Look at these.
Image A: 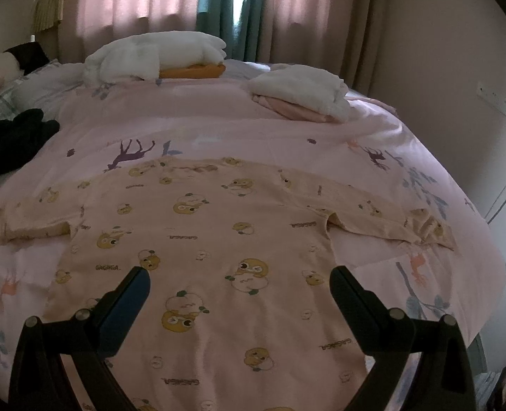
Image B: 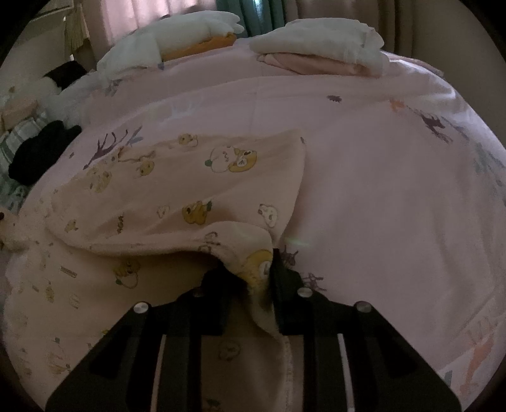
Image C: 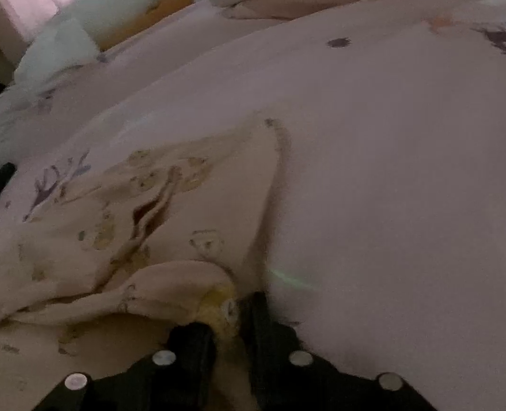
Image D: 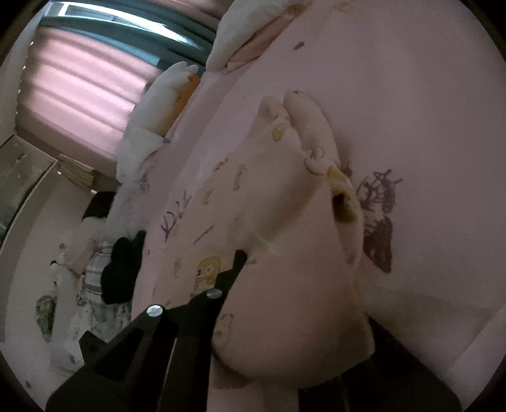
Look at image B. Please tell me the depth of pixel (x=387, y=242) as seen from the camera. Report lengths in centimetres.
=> around 9.8cm
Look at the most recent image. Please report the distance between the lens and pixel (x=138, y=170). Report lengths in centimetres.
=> around 61.9cm
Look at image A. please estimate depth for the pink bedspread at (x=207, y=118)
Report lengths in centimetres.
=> around 51.4cm
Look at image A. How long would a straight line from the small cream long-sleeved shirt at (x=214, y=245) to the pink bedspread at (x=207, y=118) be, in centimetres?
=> around 39.4cm
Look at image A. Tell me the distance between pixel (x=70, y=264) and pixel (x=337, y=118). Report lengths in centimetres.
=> around 62.8cm
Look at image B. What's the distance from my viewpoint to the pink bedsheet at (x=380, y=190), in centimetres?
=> around 12.4cm
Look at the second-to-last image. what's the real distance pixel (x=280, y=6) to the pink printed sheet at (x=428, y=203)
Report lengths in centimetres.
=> around 33.7cm
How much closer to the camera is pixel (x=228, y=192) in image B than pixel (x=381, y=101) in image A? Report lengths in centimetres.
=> 108.8cm
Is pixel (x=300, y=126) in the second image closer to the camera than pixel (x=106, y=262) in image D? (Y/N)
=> Y
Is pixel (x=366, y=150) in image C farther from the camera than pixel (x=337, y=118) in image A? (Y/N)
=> N
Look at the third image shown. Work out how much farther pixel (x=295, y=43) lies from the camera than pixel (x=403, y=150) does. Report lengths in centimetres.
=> around 14.5cm
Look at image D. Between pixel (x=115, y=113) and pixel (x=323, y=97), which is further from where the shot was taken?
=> pixel (x=115, y=113)
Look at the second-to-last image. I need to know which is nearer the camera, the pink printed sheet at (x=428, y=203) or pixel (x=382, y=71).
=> the pink printed sheet at (x=428, y=203)
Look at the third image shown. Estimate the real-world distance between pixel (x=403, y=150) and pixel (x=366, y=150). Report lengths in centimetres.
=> around 2.0cm
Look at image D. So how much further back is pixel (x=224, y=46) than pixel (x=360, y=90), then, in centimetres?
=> around 21.5cm
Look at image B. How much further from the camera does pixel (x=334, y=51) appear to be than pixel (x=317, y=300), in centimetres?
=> around 16.9cm
